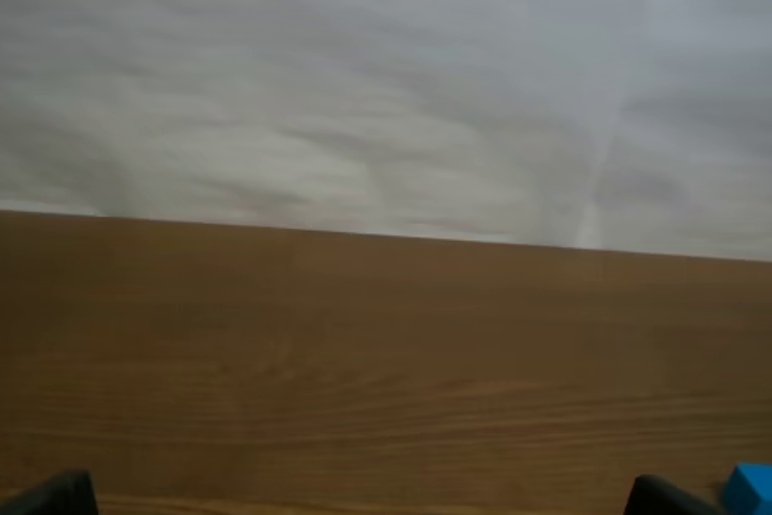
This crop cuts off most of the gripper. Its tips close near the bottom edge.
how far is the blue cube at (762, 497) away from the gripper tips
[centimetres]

31.0 centimeters

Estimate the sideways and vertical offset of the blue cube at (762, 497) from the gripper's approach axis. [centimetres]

21.4 centimeters to the right, 15.3 centimeters down

